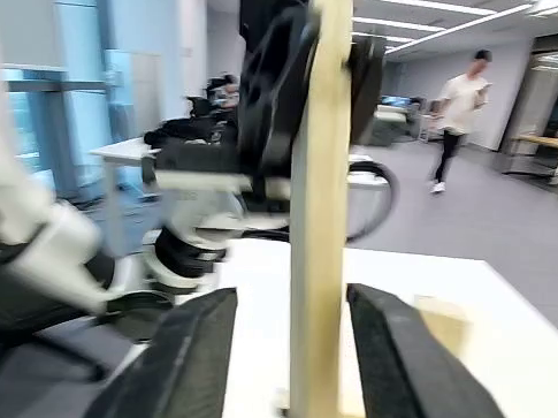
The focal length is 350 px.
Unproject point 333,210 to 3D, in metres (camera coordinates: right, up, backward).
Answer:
(0.016, 0.000, -0.101)

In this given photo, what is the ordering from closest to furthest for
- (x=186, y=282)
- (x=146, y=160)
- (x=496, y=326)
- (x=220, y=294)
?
1. (x=220, y=294)
2. (x=146, y=160)
3. (x=186, y=282)
4. (x=496, y=326)

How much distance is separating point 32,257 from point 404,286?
0.593m

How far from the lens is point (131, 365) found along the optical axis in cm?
6.3

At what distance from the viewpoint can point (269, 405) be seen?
1.227ft

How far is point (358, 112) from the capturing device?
11.3cm

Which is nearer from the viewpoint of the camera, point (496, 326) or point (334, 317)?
point (334, 317)

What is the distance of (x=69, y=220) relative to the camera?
340mm

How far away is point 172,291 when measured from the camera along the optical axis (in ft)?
1.165

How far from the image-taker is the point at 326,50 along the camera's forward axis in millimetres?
106

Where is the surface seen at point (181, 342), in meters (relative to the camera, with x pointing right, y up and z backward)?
(-0.019, -0.026, -0.067)

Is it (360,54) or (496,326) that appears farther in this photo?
(496,326)

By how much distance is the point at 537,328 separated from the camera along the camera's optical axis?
1.799 ft

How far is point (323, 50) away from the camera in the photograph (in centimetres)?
10.6

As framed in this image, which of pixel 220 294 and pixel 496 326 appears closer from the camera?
pixel 220 294

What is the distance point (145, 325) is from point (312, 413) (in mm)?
298

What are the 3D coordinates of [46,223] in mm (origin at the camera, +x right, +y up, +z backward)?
(-200, -14, -319)

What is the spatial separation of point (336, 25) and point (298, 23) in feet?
0.071

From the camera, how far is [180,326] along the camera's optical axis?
0.235ft

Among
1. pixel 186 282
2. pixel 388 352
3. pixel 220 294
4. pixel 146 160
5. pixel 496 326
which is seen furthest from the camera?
pixel 496 326

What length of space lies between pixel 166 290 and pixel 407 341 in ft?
1.078

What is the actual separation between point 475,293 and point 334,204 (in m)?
0.688

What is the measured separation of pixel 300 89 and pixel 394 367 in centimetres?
8.1
